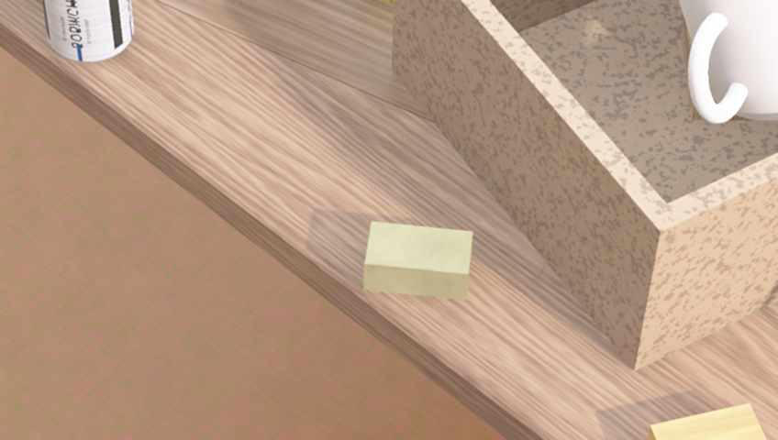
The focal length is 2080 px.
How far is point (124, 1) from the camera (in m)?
1.25
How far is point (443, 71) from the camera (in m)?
1.20
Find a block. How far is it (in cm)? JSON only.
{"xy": [417, 260], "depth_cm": 115.0}
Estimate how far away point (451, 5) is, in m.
1.16
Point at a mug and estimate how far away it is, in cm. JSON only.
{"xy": [733, 58], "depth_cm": 110.0}
